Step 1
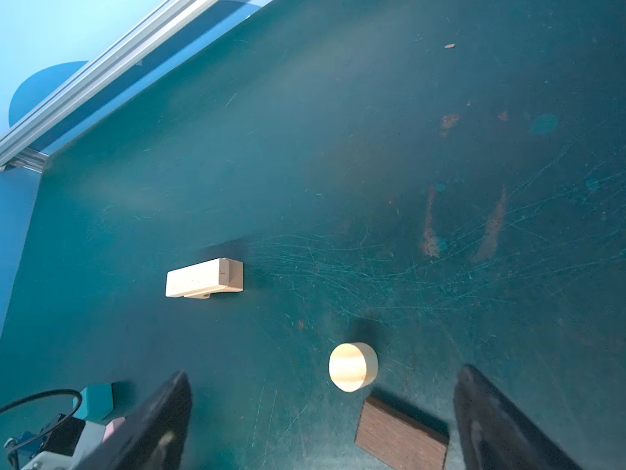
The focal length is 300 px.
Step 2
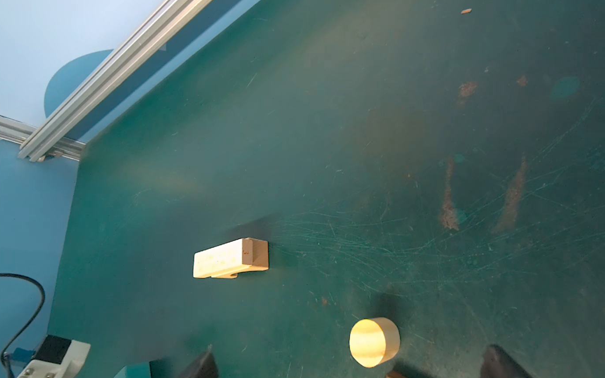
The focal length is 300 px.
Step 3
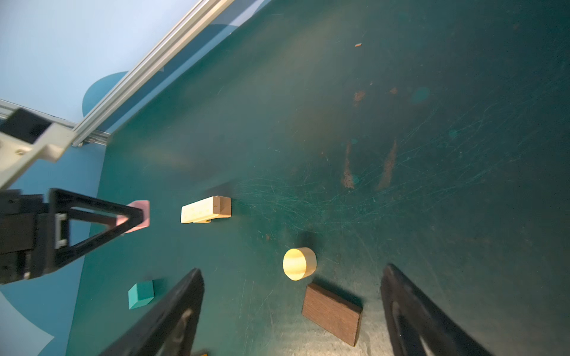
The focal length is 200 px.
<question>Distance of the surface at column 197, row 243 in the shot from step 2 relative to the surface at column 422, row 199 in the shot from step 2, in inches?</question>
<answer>12.2 inches</answer>
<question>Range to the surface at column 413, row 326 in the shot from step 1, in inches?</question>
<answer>Approximately 9.5 inches.</answer>
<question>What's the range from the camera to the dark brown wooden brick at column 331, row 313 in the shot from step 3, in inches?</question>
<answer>It's 8.2 inches away.</answer>
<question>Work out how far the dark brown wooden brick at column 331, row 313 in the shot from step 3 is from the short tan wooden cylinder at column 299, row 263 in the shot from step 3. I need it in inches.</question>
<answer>2.2 inches or so.</answer>
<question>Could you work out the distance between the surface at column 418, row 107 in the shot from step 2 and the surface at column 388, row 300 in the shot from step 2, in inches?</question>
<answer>They're about 6.6 inches apart.</answer>
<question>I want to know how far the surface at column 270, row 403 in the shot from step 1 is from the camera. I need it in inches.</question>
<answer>11.2 inches or so.</answer>
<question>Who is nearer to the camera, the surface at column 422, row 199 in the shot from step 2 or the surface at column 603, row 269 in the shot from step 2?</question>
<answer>The surface at column 603, row 269 in the shot from step 2 is nearer the lens.</answer>
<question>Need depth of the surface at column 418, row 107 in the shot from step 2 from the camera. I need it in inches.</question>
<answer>Maybe 10.6 inches.</answer>
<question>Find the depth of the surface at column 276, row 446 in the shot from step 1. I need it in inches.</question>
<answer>It's about 10.7 inches away.</answer>
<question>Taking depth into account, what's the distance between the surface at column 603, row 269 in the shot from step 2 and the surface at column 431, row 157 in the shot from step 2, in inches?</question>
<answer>I get 5.4 inches.</answer>
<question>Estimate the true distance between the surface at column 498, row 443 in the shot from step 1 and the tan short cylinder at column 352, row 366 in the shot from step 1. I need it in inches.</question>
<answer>My estimate is 6.2 inches.</answer>
